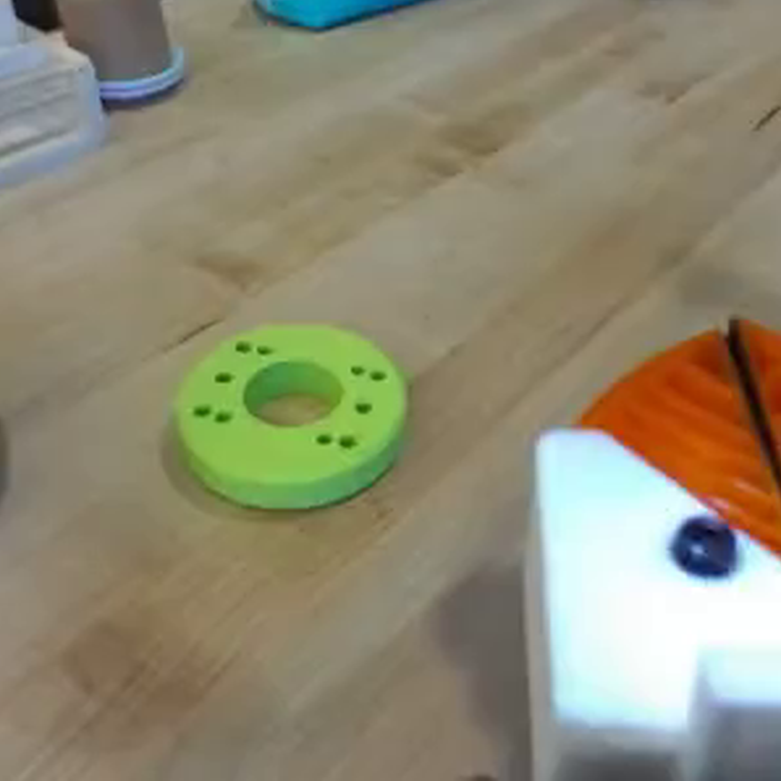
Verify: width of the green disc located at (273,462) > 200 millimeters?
No
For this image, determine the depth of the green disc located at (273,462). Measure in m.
Approximately 0.346 meters
